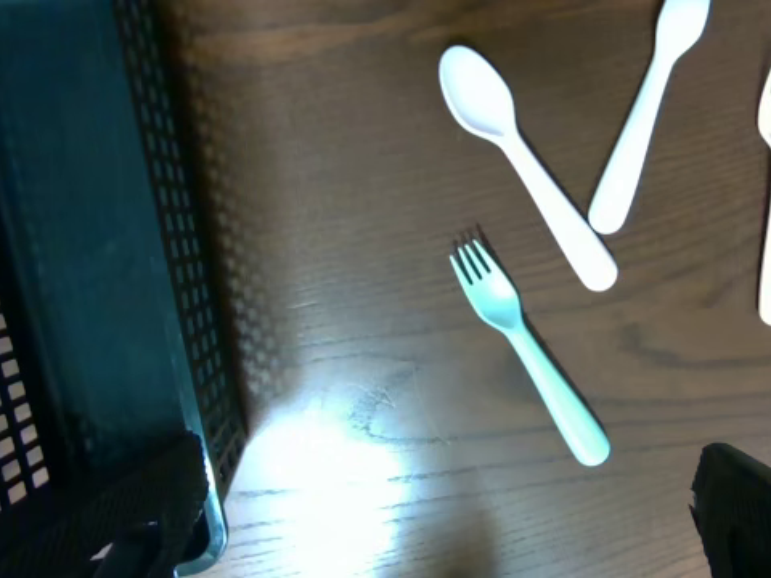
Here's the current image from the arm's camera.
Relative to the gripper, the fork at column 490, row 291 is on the right.
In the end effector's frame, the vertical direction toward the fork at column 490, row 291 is down.
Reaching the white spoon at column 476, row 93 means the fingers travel 15 millimeters right, 49 millimeters up and 229 millimeters forward.
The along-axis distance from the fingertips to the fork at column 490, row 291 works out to 201 millimeters.
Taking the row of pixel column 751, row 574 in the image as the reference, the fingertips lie above it.
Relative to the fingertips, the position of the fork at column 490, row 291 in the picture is higher.
